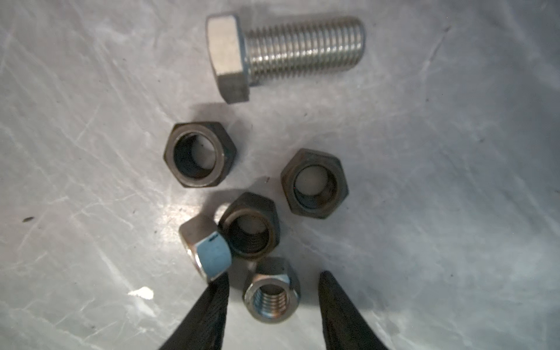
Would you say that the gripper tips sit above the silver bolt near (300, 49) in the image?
no
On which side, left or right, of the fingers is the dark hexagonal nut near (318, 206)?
right
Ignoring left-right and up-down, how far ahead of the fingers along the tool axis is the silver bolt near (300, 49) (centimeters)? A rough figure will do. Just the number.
1
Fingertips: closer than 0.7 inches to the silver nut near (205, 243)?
no
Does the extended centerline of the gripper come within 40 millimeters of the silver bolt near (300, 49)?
no
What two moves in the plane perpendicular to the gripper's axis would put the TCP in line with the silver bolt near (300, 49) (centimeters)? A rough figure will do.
1 right / 9 up
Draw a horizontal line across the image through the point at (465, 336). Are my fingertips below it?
no
